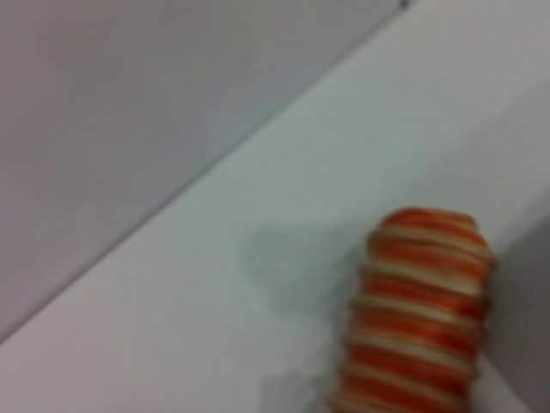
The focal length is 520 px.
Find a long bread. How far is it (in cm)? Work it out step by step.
Position in the image: (421, 319)
Opposite edges: (351, 304), (485, 329)
Size in pixels = √((485 - 351)² + (329 - 304)²) = 136 px
True size ≈ 5.8 cm
Distance from the camera = focal length × true size / size in pixels = 520 × 5.8 / 136 = 22.2 cm
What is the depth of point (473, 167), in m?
0.29
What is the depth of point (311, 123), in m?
0.33
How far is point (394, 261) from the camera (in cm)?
23.7
